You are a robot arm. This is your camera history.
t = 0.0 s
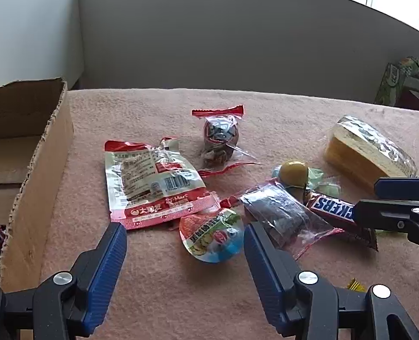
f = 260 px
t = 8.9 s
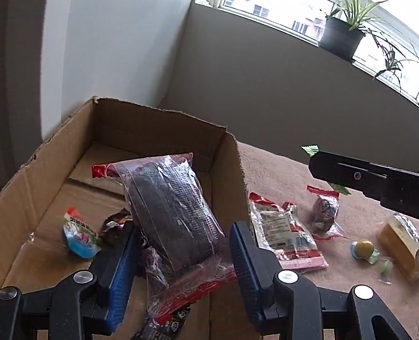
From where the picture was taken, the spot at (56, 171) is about 0.211 metres away.
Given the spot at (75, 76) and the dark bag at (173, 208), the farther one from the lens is the spot at (75, 76).
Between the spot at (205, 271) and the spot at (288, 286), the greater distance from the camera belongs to the spot at (205, 271).
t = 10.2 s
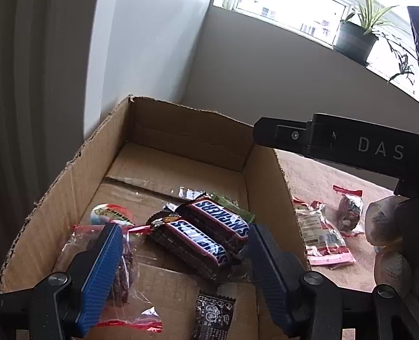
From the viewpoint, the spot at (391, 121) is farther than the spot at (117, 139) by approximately 0.527 metres.
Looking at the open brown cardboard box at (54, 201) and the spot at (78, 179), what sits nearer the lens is the open brown cardboard box at (54, 201).
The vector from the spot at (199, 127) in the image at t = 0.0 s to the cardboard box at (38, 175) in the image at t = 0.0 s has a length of 0.183 metres.
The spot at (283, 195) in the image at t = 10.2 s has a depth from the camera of 0.224 metres.
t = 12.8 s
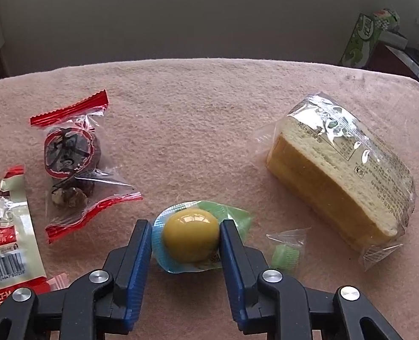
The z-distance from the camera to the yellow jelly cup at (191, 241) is 0.111 metres.
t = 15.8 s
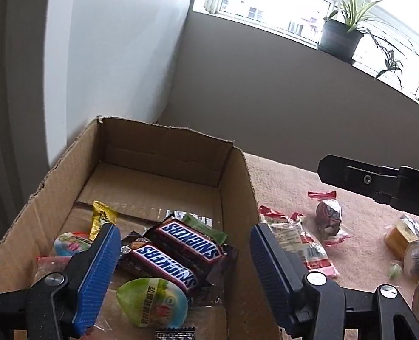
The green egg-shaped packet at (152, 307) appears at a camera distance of 0.156 metres.
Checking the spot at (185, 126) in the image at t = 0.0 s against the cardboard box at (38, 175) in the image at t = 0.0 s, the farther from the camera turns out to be the spot at (185, 126) in the image at t = 0.0 s.
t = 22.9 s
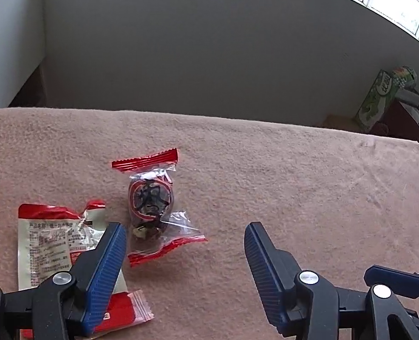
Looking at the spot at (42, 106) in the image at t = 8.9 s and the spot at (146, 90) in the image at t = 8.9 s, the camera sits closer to the spot at (42, 106) in the image at t = 8.9 s.
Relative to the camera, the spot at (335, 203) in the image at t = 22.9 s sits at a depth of 0.256 metres.
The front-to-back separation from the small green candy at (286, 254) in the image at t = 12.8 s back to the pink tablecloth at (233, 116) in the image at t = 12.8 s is 0.075 metres.
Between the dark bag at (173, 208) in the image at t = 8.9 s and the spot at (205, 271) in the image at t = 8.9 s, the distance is 0.029 metres.
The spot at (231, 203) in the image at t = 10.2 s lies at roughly 0.276 metres from the camera.
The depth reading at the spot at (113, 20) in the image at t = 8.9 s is 0.255 metres.
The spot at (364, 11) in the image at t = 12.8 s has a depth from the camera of 0.680 metres.
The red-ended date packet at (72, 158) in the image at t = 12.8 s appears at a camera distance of 0.122 metres.
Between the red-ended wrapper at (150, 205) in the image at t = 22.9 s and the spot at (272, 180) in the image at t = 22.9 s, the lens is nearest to the red-ended wrapper at (150, 205) in the image at t = 22.9 s.
